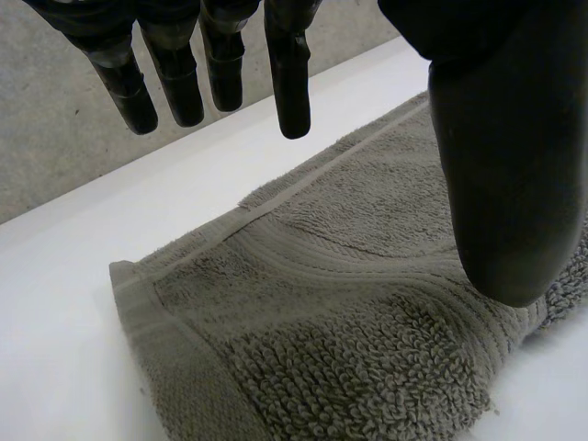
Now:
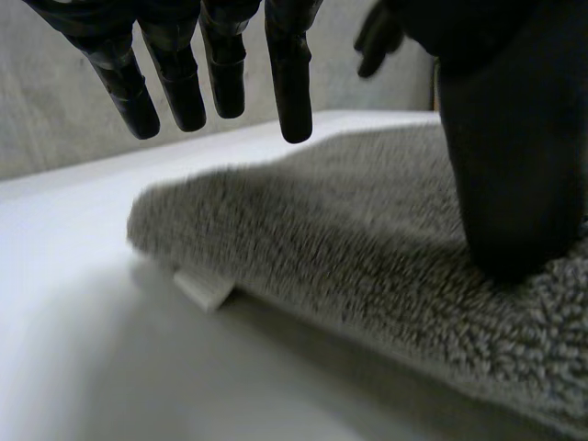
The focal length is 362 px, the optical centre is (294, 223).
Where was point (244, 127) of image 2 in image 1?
[360, 53]
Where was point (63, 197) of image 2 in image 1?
[260, 129]
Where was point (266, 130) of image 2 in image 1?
[383, 51]
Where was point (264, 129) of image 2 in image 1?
[380, 51]
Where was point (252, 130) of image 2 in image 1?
[369, 54]
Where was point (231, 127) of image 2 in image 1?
[349, 55]
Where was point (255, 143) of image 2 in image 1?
[383, 63]
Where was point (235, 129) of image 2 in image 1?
[353, 57]
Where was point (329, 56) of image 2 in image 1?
out of view
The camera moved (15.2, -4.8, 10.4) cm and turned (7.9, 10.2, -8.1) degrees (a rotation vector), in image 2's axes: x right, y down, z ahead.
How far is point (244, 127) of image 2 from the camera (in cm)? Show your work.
In image 1: (360, 53)
Lens distortion: small
Corrected for the turn = (360, 53) rotated by (-7.9, -10.2, 8.1) degrees = (311, 119)
Disparity in x = 311 - 244 = 67 px
Pixels from centre = 311 - 294 = 17 px
Depth = (focal length · move right - pixels from centre · move ahead) / disparity = (362 · 15.2 - 17 · 10.4) / 67 = (5502.4 - 176.8) / 67 = 5325.6 / 67 = 79.5 cm
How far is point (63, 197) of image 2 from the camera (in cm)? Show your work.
In image 1: (260, 129)
Lens distortion: small
Corrected for the turn = (260, 129) rotated by (-7.9, -10.2, 8.1) degrees = (205, 170)
Disparity in x = 205 - 63 = 142 px
Pixels from centre = 205 - 294 = -89 px
Depth = (focal length · move right - pixels from centre · move ahead) / disparity = (362 · 15.2 - (-89) · 10.4) / 142 = (5502.4 - (-925.6)) / 142 = 6428 / 142 = 45.3 cm
